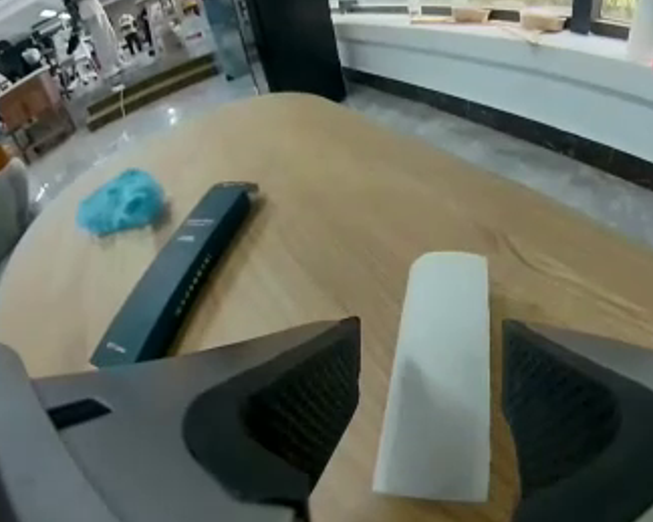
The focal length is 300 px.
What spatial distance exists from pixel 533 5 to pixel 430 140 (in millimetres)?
712

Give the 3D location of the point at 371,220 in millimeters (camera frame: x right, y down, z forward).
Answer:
(31, -28, 213)

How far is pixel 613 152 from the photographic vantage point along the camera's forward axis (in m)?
0.590

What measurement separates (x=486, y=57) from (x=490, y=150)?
0.339 m

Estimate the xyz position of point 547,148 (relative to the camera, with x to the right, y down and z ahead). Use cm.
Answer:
(75.0, -36.5, 80.4)

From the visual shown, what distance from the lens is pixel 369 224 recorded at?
0.695 ft

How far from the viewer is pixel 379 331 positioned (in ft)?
0.530

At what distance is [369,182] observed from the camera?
24.1 cm

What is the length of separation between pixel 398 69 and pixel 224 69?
1847mm

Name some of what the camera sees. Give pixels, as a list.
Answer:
- white strip (436, 373)

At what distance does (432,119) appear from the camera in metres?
1.129

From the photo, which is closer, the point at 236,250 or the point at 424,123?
the point at 236,250

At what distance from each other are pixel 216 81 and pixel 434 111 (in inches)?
89.79

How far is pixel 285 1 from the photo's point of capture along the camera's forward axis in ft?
3.461

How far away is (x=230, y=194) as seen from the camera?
0.819 ft

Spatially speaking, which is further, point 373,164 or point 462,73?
point 462,73

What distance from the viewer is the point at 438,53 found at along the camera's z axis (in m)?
0.954

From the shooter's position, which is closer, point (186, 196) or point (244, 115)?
point (186, 196)
